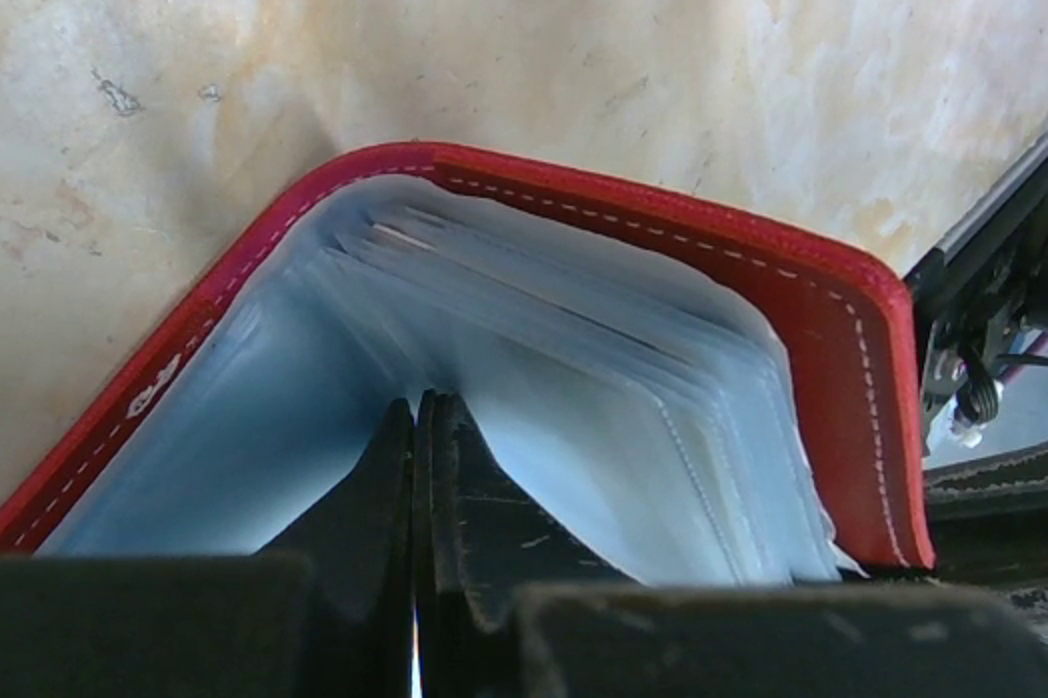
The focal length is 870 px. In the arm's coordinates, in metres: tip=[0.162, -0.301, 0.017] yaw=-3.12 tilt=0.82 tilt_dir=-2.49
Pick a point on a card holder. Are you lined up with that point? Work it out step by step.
Card holder: at (825, 293)
Spot straight below the gripper: (430, 416)
Gap right in the image ≈ -0.005 m (as if seen from straight overhead; perspective puts the point's pixel right of the landing spot)
Gap up in the image ≈ 0.046 m
Image right, in the arm's axes = (cos(yaw), sin(yaw)) = (cos(-3.12), sin(-3.12)) = (-1.000, -0.022)
Image up, in the arm's axes = (-sin(yaw), cos(yaw)) = (0.022, -1.000)
Move = gap right × image right + gap up × image up = -0.005 × (-1.000, -0.022) + 0.046 × (0.022, -1.000) = (0.006, -0.046) m
Goal = tip + move = (0.162, -0.301) + (0.006, -0.046) = (0.168, -0.347) m
Distance to move = √(0.006² + (-0.046)²) = 0.046 m
Lined up (within 0.02 m)? 0.046 ≥ 0.02, so no
